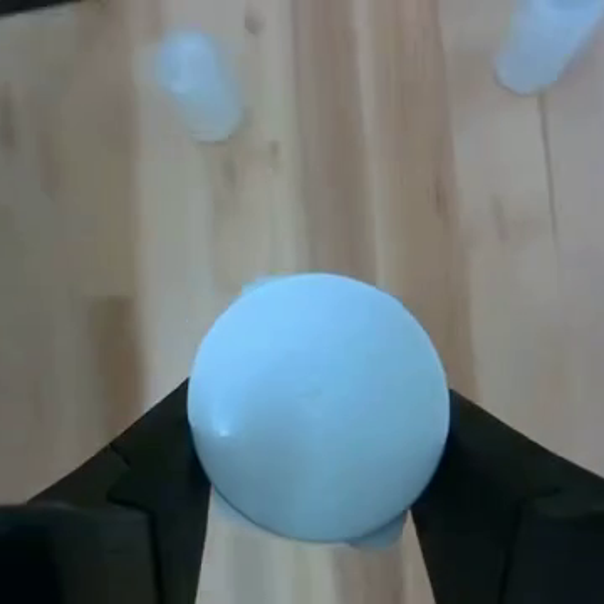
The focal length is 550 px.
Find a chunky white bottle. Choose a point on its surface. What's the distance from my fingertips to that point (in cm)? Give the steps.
Where the fingertips would meet: at (296, 403), depth ≈ 11.0 cm
Chunky white bottle: at (321, 401), depth ≈ 8.0 cm
Forward = object depth − fingertip depth = 8.0 − 11.0 = -3.0 cm
Right of the fingertips ≈ 0.1 cm
Down from the fingertips ≈ -0.5 cm
Straight-line distance = √(forward² + right² + down²) = √((-3.0)² + 0.1² + (-0.5)²) = 3.0 cm
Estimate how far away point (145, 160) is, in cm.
31.6
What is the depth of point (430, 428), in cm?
8.1
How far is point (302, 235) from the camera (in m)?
0.296
